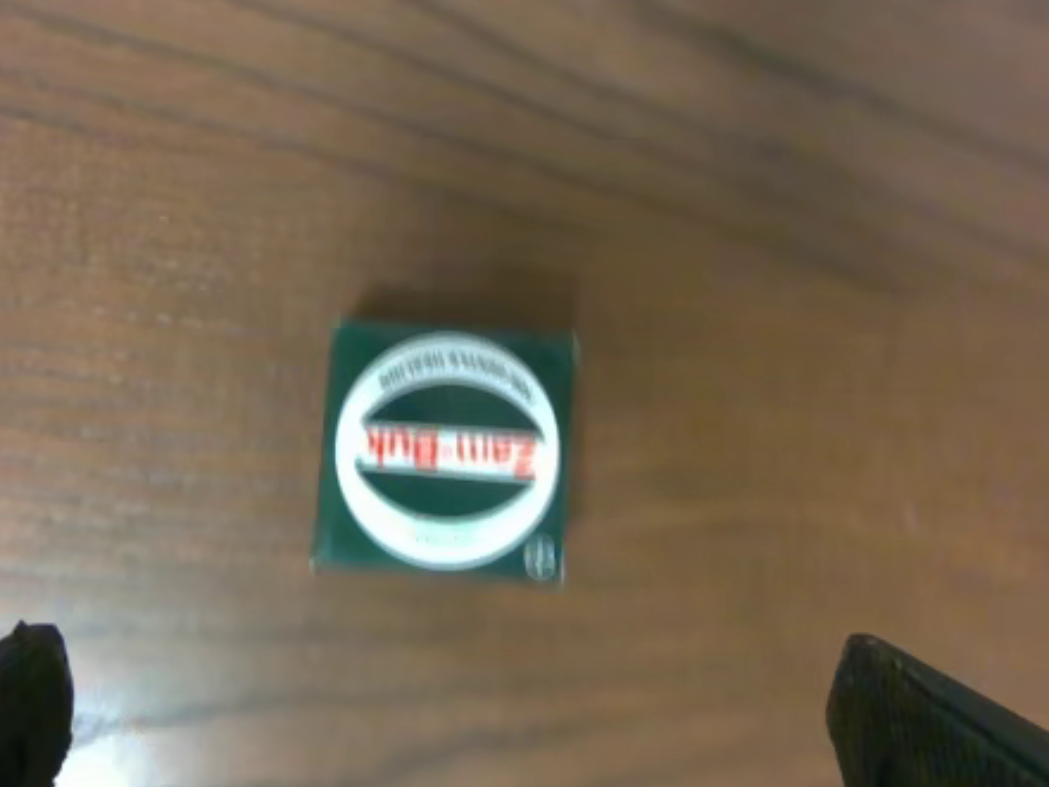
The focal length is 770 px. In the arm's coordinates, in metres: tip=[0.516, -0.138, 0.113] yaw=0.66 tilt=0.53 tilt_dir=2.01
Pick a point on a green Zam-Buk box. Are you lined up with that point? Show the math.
Green Zam-Buk box: pixel (446, 433)
Going straight down, the gripper lands at: (392, 571)
Error right in the picture ≈ 0.011 m
Error up in the picture ≈ 0.037 m
Picture right, in the arm's axes = (cos(yaw), sin(yaw)) = (cos(0.66), sin(0.66)) = (0.790, 0.613)
Picture up, in the arm's axes = (-sin(yaw), cos(yaw)) = (-0.613, 0.790)
Move = error right × picture right + error up × picture up = 0.011 × (0.790, 0.613) + 0.037 × (-0.613, 0.790) = (-0.014, 0.036) m
New position = tip + move = (0.516, -0.138) + (-0.014, 0.036) = (0.502, -0.102) m
Length of the move = √((-0.014)² + 0.036²) = 0.039 m
Lined up (within 0.02 m)? 0.039 ≥ 0.02, so no
